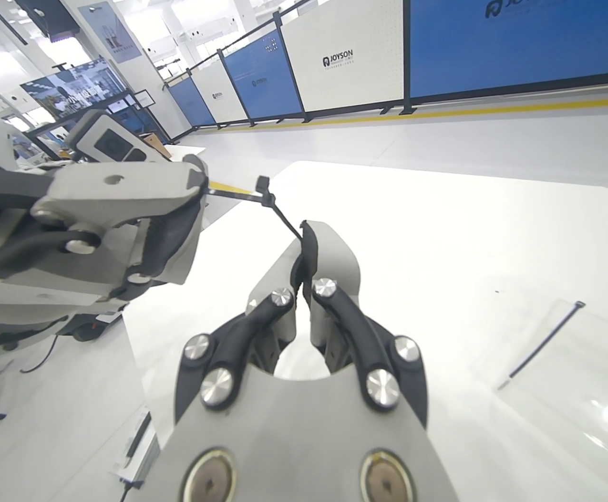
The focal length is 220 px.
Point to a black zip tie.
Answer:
(278, 214)

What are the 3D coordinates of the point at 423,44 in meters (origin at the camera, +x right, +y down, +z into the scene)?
(1.010, -1.741, 1.599)

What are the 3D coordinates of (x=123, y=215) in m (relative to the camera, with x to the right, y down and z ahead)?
(-0.071, -0.015, 0.089)

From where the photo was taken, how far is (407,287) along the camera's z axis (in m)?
0.28

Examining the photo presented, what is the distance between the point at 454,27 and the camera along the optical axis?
1.42 meters

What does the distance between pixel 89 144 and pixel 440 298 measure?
0.36 metres

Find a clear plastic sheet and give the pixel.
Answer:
(571, 381)

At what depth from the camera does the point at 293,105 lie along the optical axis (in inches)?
113.41

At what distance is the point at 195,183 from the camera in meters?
0.09

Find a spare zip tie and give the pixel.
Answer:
(547, 340)

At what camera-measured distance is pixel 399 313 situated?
26.3 centimetres

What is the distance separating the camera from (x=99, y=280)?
11.8 centimetres

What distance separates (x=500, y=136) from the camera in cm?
133.8

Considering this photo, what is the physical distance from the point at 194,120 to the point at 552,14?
512.5 centimetres

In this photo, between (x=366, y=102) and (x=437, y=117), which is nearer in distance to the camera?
(x=437, y=117)

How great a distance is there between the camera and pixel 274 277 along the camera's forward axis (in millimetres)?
98

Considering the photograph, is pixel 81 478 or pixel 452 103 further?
pixel 452 103

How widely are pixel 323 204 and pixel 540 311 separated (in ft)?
1.18

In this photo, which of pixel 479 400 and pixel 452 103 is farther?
pixel 452 103

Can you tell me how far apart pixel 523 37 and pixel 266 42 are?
2.54m
